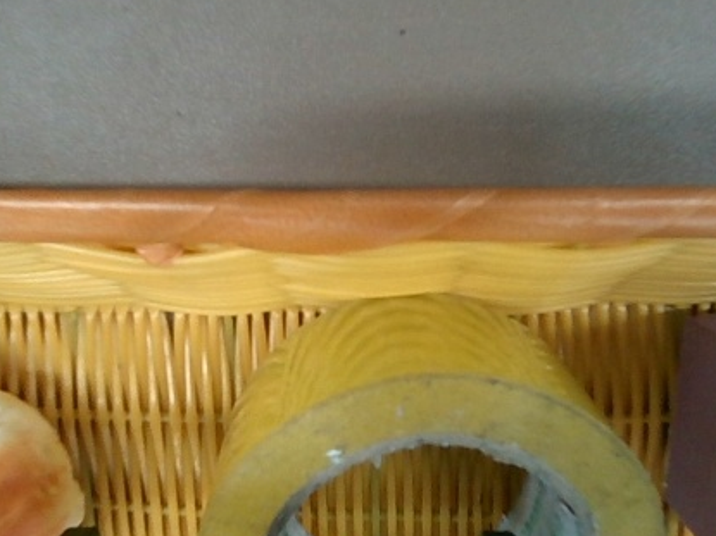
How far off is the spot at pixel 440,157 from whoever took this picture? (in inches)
~7.5 in

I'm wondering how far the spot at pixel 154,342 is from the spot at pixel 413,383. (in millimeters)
~92 mm

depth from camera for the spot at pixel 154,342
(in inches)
~7.6 in

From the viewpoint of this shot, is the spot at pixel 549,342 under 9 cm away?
no

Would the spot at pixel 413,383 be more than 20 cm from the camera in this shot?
no

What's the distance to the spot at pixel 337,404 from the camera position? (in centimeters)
~13.5 cm

